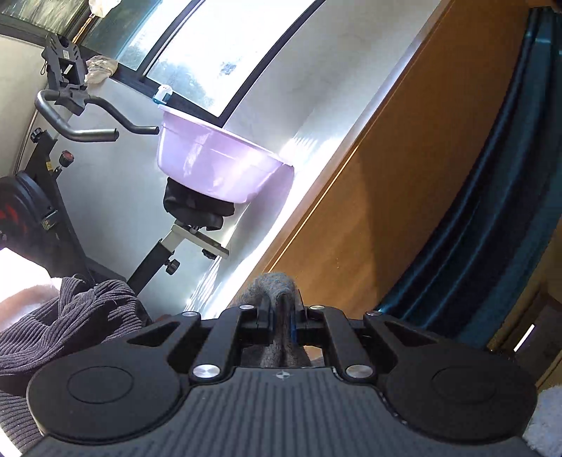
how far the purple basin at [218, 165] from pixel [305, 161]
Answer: 0.227 metres
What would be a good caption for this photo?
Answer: A gripper reaches toward a pile of fabric in a room with an exercise bike by the window.
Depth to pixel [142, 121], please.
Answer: 0.890 metres
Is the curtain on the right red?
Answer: No, the curtain is dark blue.
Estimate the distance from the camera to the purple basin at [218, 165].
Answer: 0.598 metres
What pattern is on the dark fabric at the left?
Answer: Thin stripes
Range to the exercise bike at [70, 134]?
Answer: 0.396 metres
